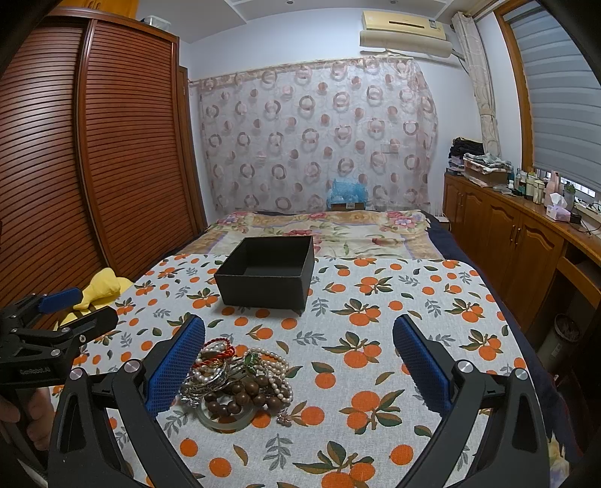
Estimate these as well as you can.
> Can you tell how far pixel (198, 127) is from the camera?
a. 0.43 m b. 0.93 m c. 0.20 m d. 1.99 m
d
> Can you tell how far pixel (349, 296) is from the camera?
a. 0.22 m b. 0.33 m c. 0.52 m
b
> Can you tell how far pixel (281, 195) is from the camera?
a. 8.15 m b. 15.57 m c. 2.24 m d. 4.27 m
c
